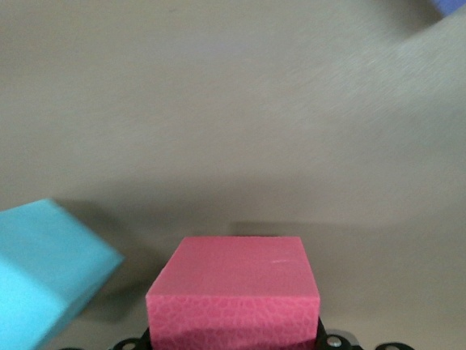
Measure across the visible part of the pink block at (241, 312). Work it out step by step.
Actual span ~ 6.1 cm
Opposite edges: (148, 312), (318, 312)
Span in the image = 318 - 148 = 170 px
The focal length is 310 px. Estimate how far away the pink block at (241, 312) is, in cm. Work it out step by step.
Distance from the camera = focal length * actual span / span in the image = 310 * 6.1 / 170 = 11.1 cm
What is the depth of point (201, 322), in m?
0.111
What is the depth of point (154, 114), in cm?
18.6
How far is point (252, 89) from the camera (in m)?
0.181
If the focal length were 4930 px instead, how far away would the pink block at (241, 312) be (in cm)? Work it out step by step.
Distance from the camera = focal length * actual span / span in the image = 4930 * 6.1 / 170 = 176.9 cm
